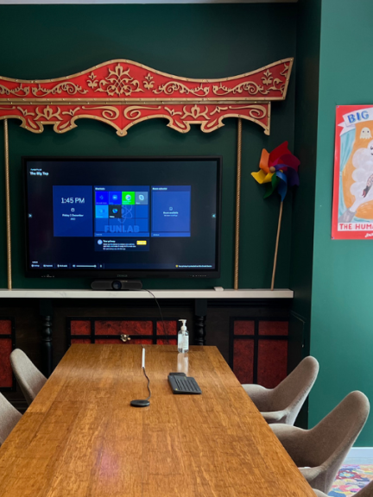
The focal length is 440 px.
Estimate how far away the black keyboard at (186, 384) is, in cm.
198.4
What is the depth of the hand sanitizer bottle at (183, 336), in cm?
257.2
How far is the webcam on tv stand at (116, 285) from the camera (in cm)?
324.4
